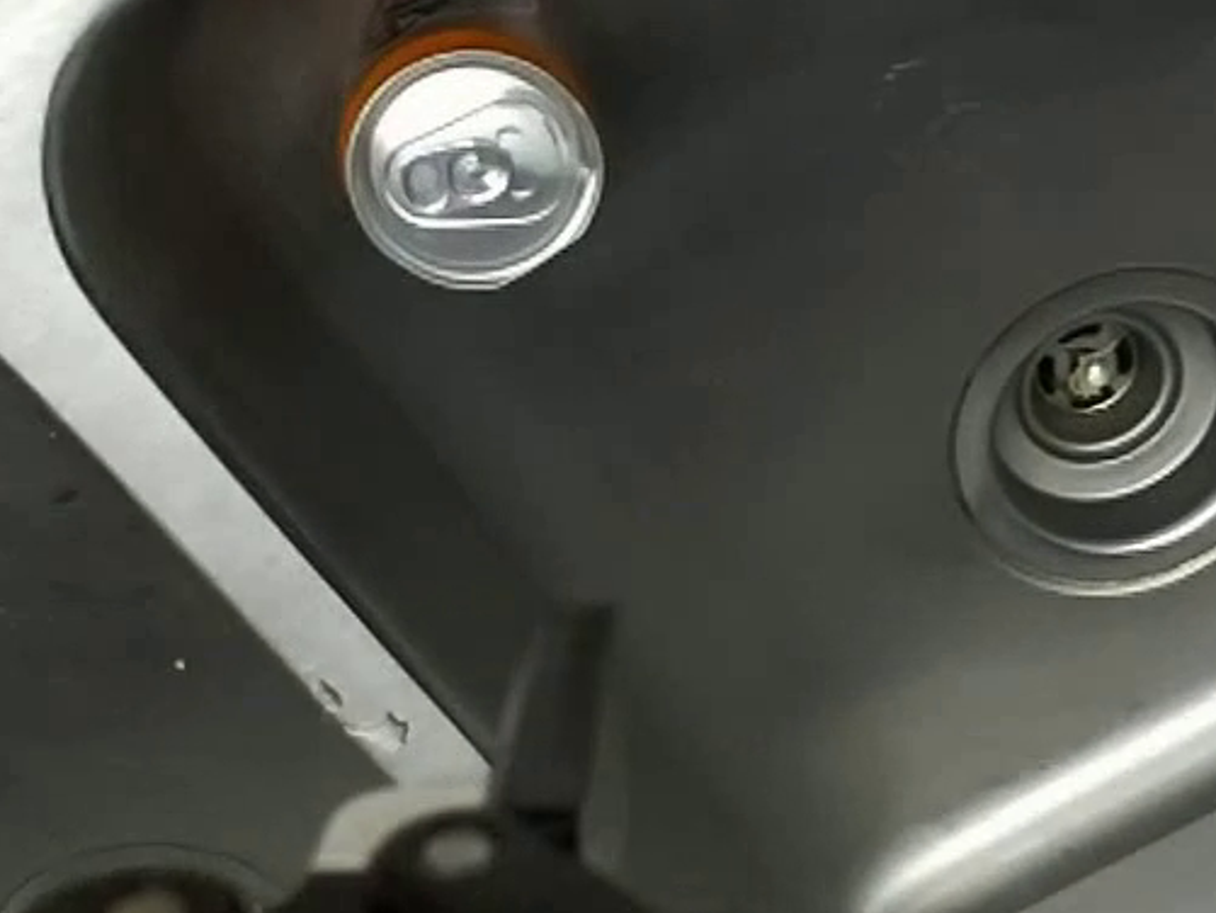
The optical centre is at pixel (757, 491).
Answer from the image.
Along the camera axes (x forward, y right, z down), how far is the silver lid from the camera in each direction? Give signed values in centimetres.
(37.8, -6.1, -6.9)

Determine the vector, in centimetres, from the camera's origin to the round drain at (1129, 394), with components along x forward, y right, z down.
(57.4, 11.9, -3.1)

